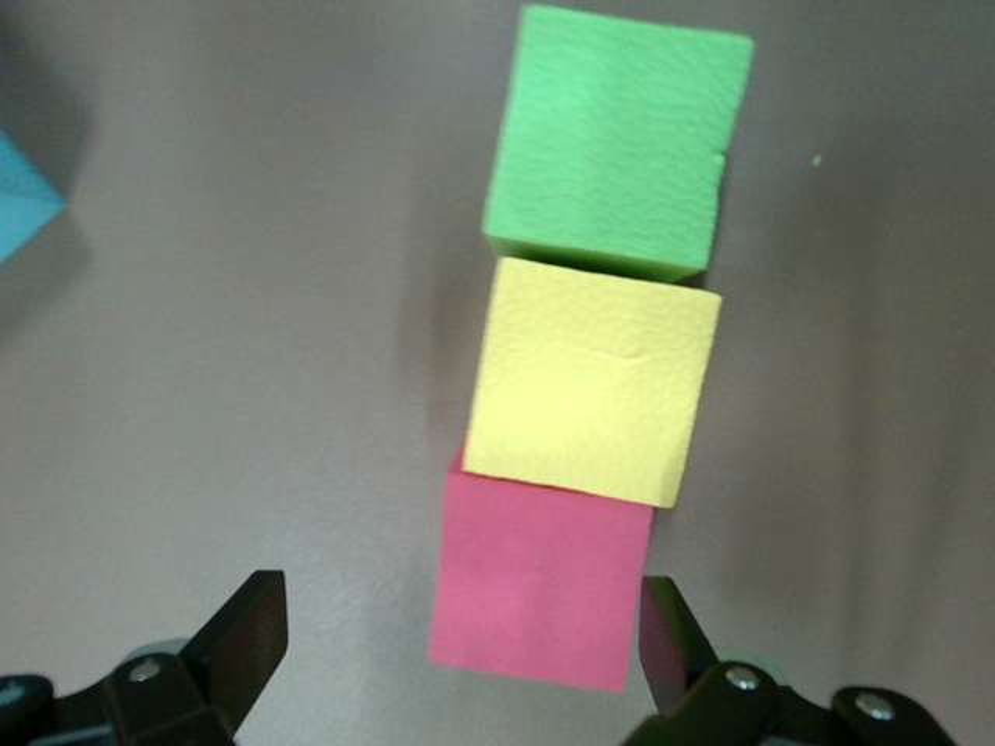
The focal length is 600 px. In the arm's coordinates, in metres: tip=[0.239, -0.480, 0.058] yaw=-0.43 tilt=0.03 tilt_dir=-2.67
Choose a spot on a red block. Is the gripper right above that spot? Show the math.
Red block: pixel (540, 577)
Spot straight below the gripper: (466, 594)
Offset right in the image ≈ 0.021 m
Offset up in the image ≈ 0.005 m
Image right, in the arm's axes = (cos(yaw), sin(yaw)) = (cos(-0.43), sin(-0.43)) = (0.909, -0.417)
Image up, in the arm's axes = (-sin(yaw), cos(yaw)) = (0.417, 0.909)
Move = offset right · image right + offset up · image up = 0.021 · (0.909, -0.417) + 0.005 · (0.417, 0.909) = (0.021, -0.004) m
New position = tip + move = (0.239, -0.480) + (0.021, -0.004) = (0.260, -0.484) m
Distance to move = √(0.021² + (-0.004)²) = 0.021 m
Lined up (within 0.02 m)? 0.021 ≥ 0.02, so no
